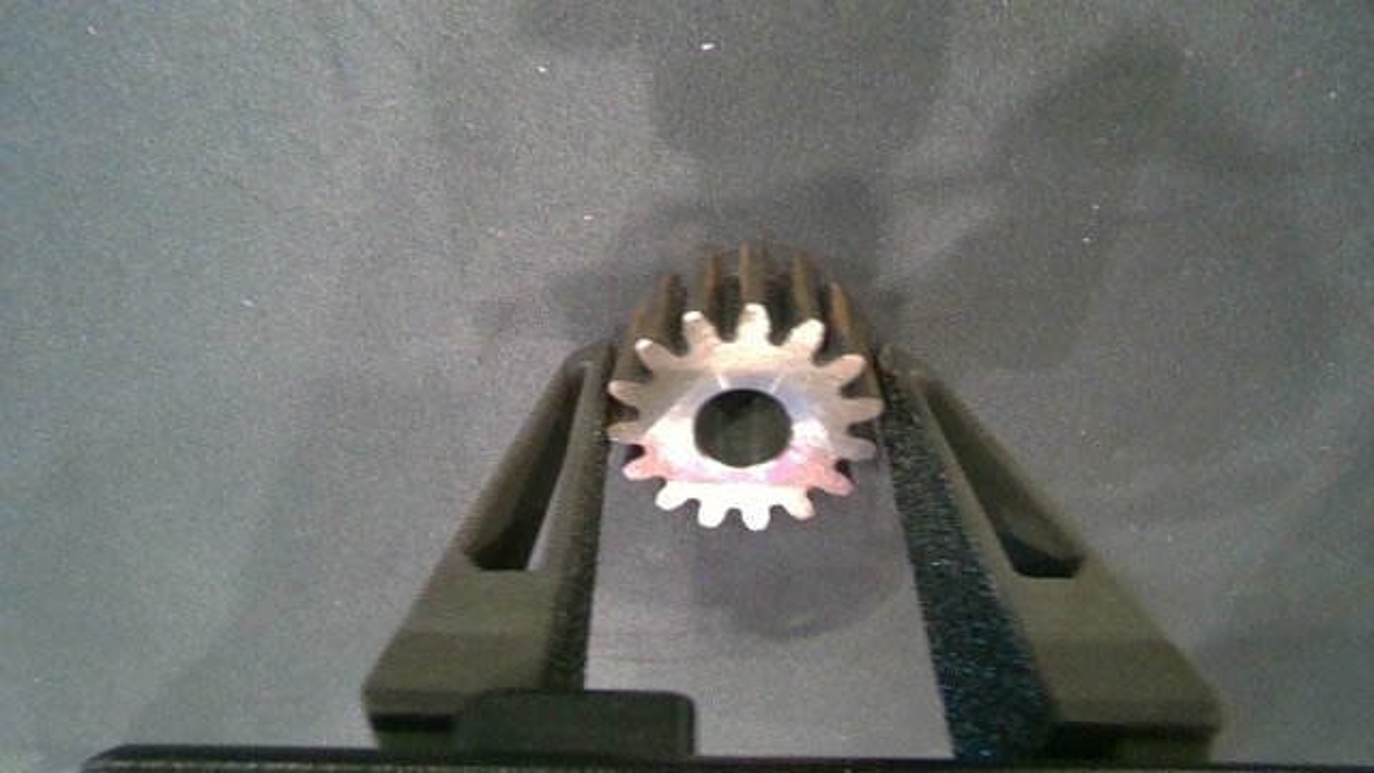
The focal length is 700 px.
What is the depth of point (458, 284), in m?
0.12
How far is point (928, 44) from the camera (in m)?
0.10
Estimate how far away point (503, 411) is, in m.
0.14
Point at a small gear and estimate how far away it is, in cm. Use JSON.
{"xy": [741, 374], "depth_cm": 10.7}
